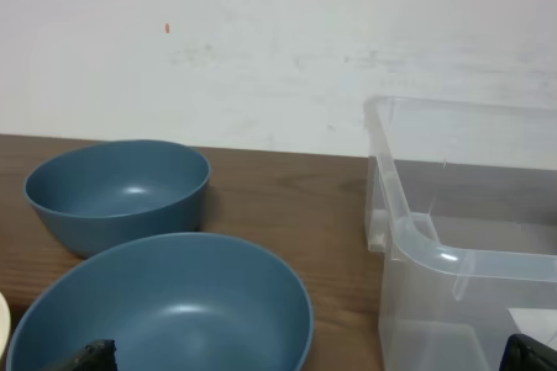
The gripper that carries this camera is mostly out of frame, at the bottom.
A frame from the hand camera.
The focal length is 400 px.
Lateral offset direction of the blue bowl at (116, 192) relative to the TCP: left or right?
left
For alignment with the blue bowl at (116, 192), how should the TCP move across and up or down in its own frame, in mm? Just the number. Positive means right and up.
-214, -106
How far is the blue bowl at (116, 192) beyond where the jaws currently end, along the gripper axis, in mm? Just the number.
354
